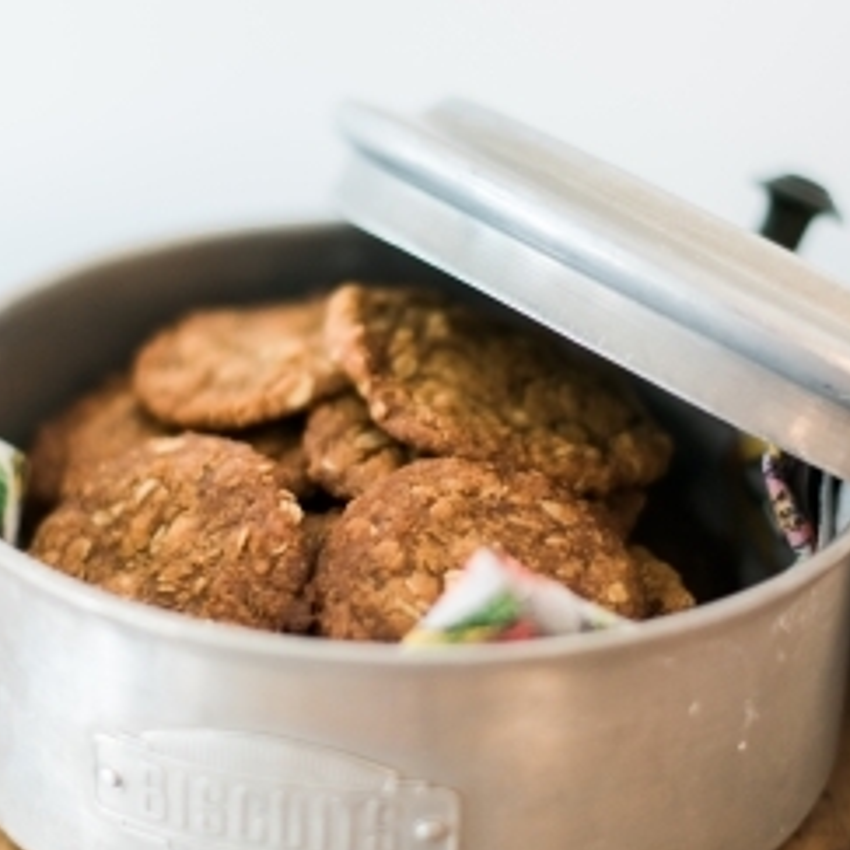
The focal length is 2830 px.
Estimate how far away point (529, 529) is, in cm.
60.1
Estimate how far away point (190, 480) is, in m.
0.629
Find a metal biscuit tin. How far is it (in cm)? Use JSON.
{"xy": [358, 729], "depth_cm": 53.2}
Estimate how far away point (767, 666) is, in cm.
56.3
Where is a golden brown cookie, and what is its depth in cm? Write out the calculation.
Pixel: (491, 390)
Endpoints: (330, 323), (666, 463)
Size in the image = √((666 − 330)² + (463 − 323)²) = 364 px
Real size ≈ 8.4 cm
Distance from the camera = focal length × real size / size in the image = 2830 × 8.4 / 364 = 65.3 cm
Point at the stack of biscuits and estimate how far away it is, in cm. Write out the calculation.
Pixel: (351, 466)
Endpoints: (29, 480), (666, 459)
Size in the image = √((666 − 29)² + (480 − 459)²) = 637 px
Real size ≈ 14.3 cm
Distance from the camera = focal length × real size / size in the image = 2830 × 14.3 / 637 = 63.5 cm
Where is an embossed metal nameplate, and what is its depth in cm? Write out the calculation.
Pixel: (274, 806)
Endpoints: (96, 774), (456, 841)
Size in the image = √((456 − 96)² + (841 − 774)²) = 366 px
Real size ≈ 7.1 cm
Distance from the camera = focal length × real size / size in the image = 2830 × 7.1 / 366 = 54.9 cm
